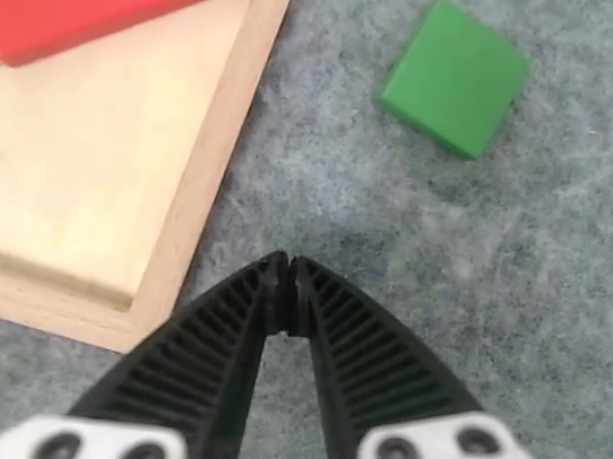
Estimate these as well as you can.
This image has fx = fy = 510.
1. How far should the jaws open to grab the green square?
about 0.036 metres
